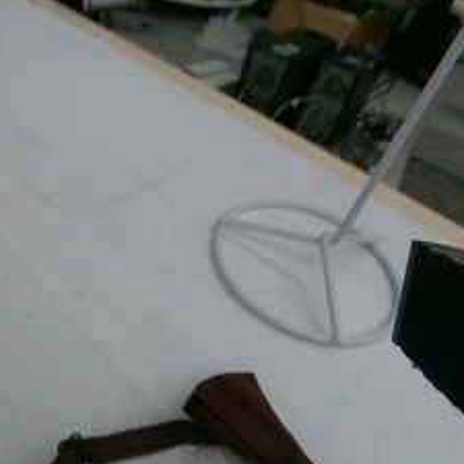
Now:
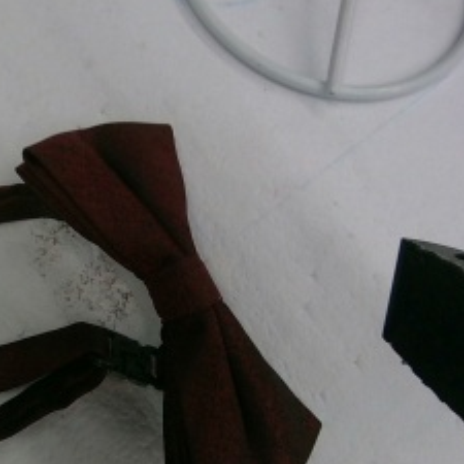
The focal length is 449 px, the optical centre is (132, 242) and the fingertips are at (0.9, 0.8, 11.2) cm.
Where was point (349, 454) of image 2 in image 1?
out of view
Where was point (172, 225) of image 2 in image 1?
[284, 437]
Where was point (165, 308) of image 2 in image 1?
out of view
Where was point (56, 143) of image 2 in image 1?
[204, 388]
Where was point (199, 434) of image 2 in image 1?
out of view
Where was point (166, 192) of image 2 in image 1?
[270, 416]
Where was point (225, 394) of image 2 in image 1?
out of view
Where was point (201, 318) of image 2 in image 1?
out of view
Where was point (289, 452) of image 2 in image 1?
out of view
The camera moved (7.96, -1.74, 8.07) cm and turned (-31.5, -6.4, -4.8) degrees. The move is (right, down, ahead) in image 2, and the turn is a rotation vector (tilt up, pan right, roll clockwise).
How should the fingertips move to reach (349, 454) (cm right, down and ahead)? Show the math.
In image 1: out of view, so can't triangulate
Depth ≈ 14.6 cm
Right of the camera = (x − centre x) × depth / focal length = (349 − 132) × 14.6 / 449 = 7.1 cm
Down from the camera = (y − centre y) × depth / focal length = (454 − 242) × 14.6 / 449 = 6.9 cm
Offset = (right, down, depth) − fingertips = (7.1, 6.9, 14.6) − (0.9, 0.8, 11.2) = (6.2, 6.1, 3.4) cm
If I closed now, would that point be between the fingertips? no
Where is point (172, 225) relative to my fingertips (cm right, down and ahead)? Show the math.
In image 1: (284, 437)
Lens distortion: small
Corrected for the turn = (284, 437) rotated by (31.5, 6.4, 4.8) degrees = (322, 195)
Disparity in x = 322 − 172 = 150 px
Pixels from centre = 322 − 132 = 190 px
Depth = (focal length × move right − pixels from centre × move ahead) / disparity = (449 × 7.96 − 190 × 8.07) / 150 = (3574.04 − 1533.3) / 150 = 2040.74 / 150 = 13.6 cm
Right of the camera = (x − centre x) × depth / focal length = (172 − 132) × 13.6 / 449 = 1.2 cm
Down from the camera = (y − centre y) × depth / focal length = (225 − 242) × 13.6 / 449 = -0.5 cm
Offset = (right, down, depth) − fingertips = (1.2, -0.5, 13.6) − (0.9, 0.8, 11.2) = (0.3, -1.3, 2.4) cm
If I closed now, would that point be between the fingertips? no
